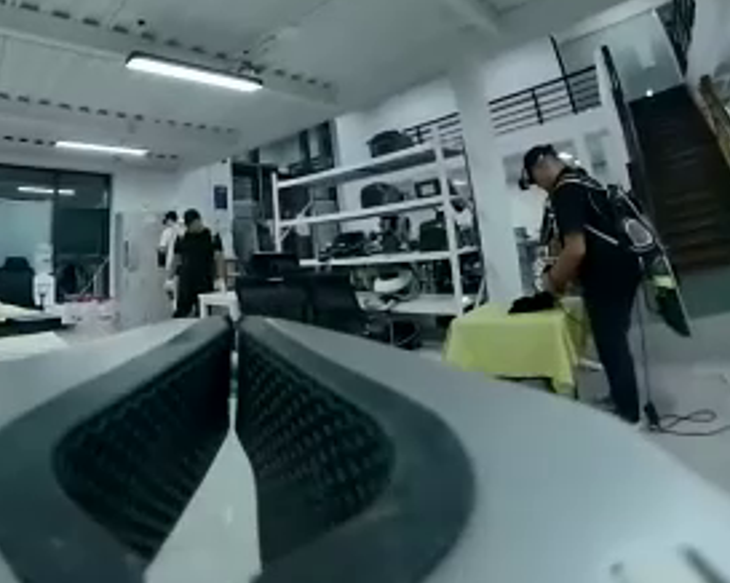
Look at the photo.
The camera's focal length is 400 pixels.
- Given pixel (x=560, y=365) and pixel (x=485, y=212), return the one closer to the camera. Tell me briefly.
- The nearer one is pixel (x=560, y=365).
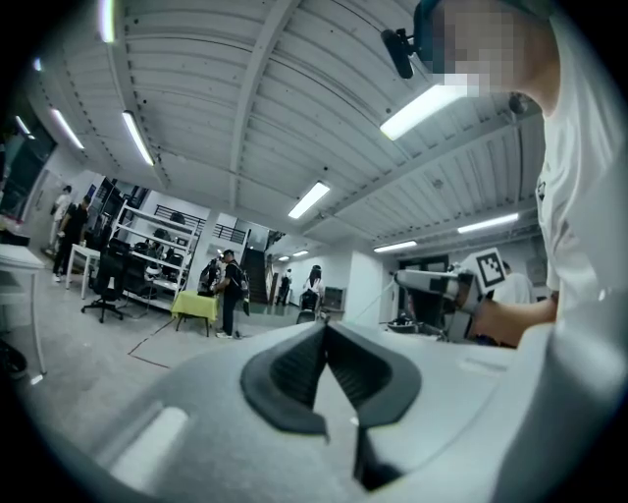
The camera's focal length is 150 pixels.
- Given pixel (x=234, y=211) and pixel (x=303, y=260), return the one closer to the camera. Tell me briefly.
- The nearer one is pixel (x=234, y=211).
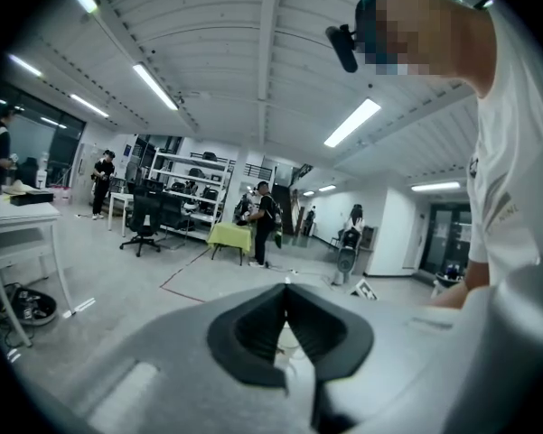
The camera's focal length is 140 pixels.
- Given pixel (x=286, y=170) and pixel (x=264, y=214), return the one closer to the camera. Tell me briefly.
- The nearer one is pixel (x=264, y=214).
